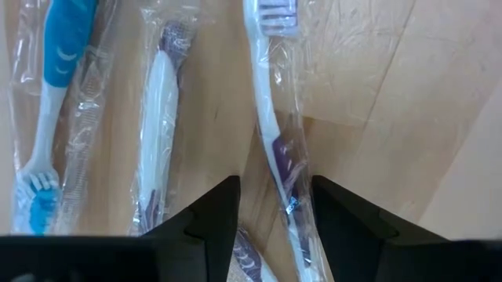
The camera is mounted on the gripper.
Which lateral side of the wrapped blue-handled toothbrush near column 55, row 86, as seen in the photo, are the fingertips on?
Right.
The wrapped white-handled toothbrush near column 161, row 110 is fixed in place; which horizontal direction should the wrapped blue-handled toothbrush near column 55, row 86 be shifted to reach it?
Right.
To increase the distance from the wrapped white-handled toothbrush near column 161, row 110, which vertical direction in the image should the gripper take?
Down.
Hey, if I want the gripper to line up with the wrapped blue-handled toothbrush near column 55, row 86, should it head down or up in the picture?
Up.
